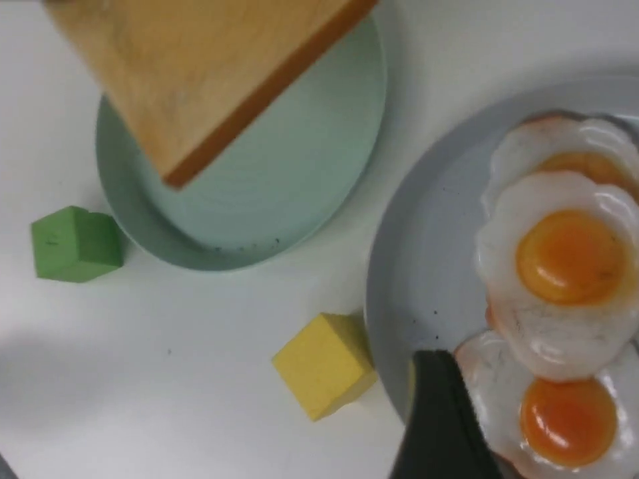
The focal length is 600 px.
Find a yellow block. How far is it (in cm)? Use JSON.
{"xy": [324, 364], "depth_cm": 27.4}
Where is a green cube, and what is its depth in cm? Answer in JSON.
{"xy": [76, 233], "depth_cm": 34.8}
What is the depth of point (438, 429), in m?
0.090
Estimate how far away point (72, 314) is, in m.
0.388
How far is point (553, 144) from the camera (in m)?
0.270
